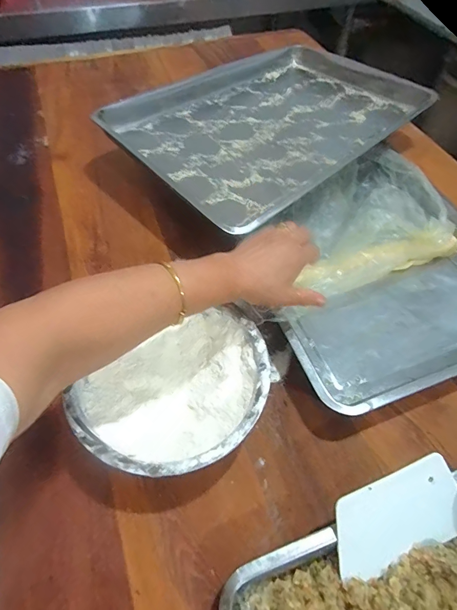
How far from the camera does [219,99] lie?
0.811 m

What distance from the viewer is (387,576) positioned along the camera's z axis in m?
0.366

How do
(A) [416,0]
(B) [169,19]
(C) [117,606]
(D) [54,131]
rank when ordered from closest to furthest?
(C) [117,606], (D) [54,131], (B) [169,19], (A) [416,0]

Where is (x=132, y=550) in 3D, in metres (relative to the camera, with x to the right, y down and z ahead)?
(-0.098, 0.252, 0.386)

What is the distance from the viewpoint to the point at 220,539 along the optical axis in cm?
39.4

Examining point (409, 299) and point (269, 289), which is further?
point (409, 299)

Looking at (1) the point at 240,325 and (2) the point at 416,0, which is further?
(2) the point at 416,0

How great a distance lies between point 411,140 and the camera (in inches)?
32.06

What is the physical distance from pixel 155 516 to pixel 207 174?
521 millimetres

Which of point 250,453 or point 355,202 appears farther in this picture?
point 355,202

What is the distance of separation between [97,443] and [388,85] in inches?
36.95

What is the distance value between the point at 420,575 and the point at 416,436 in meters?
0.145

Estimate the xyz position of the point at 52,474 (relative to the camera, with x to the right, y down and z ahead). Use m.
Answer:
(-0.196, 0.190, 0.419)

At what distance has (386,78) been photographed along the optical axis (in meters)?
0.864

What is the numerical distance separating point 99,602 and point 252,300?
0.332 m

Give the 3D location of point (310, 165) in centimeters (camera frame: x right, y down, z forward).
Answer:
(15.0, -25.5, 68.7)

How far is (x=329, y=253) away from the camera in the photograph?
1.962 ft

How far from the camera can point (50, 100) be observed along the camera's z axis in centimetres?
89.7

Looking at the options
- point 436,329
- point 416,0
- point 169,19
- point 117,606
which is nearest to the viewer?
point 117,606

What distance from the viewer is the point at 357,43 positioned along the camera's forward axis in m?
1.651

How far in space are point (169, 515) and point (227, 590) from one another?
9.7cm

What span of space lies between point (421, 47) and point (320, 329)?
5.899 feet

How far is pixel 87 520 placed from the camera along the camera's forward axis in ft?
1.315
